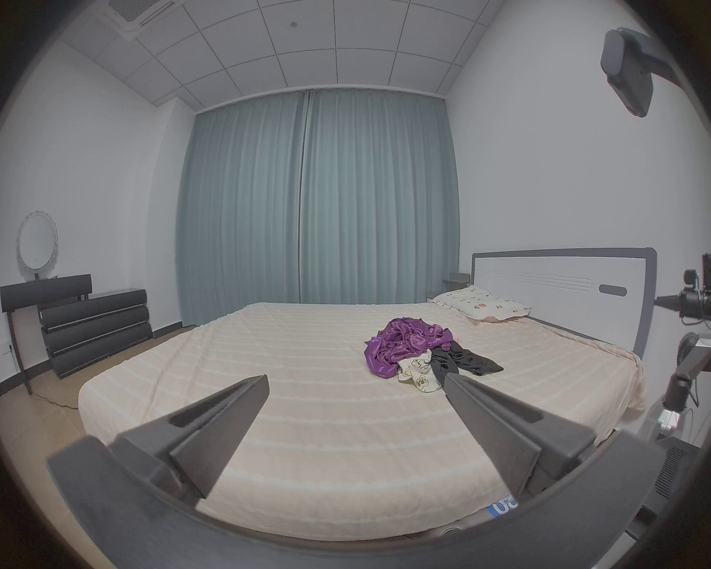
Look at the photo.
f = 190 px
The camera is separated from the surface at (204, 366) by 1.7 feet.
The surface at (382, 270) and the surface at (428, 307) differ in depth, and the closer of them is the surface at (428, 307).
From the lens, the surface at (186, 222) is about 5.9 feet away.
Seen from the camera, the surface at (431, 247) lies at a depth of 6.4 feet.
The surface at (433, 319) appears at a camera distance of 3.8 feet.
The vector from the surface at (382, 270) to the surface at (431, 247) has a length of 1.9 feet.
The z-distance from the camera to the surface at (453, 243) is 6.3 feet.
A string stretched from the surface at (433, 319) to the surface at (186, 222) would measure 9.2 feet.
